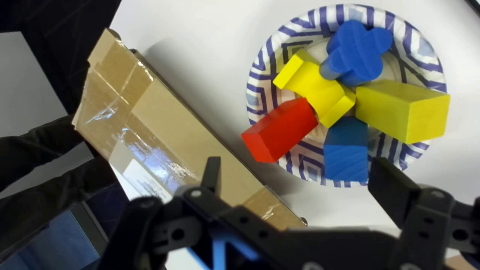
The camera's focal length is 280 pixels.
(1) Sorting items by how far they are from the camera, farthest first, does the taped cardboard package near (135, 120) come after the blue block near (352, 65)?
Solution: no
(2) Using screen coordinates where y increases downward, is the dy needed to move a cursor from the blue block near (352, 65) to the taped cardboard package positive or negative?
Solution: positive
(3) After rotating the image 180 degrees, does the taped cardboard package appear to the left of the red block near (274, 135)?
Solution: no
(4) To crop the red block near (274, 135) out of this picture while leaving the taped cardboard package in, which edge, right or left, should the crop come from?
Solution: right
